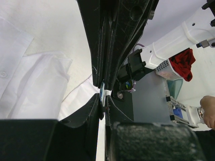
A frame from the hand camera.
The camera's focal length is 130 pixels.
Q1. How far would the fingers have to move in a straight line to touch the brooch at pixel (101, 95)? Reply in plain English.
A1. I estimate 0.8 inches.

